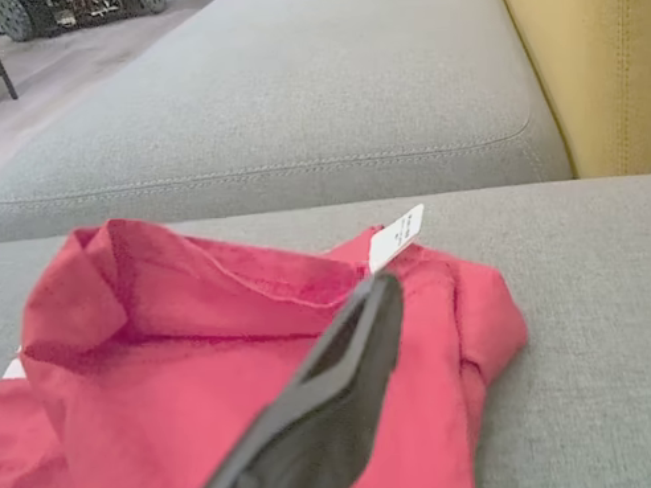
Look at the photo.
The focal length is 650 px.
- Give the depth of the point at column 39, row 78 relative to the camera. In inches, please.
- About 101.5 inches.
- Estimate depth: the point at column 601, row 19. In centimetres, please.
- It's 48.0 centimetres away.
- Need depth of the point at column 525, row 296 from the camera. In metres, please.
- Roughly 0.290 metres from the viewpoint.
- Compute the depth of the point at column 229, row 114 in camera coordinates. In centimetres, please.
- Roughly 67.7 centimetres.
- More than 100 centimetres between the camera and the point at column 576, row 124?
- no
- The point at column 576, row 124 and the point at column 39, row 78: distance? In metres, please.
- ~2.358 metres
